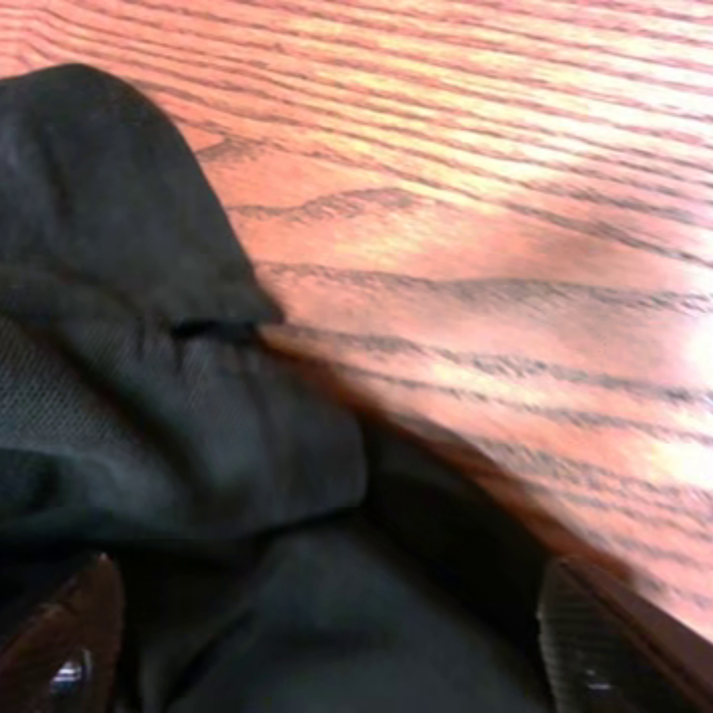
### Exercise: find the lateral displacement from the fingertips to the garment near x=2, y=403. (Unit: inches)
Left: 3.0 in.

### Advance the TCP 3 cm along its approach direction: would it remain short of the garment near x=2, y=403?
Yes.

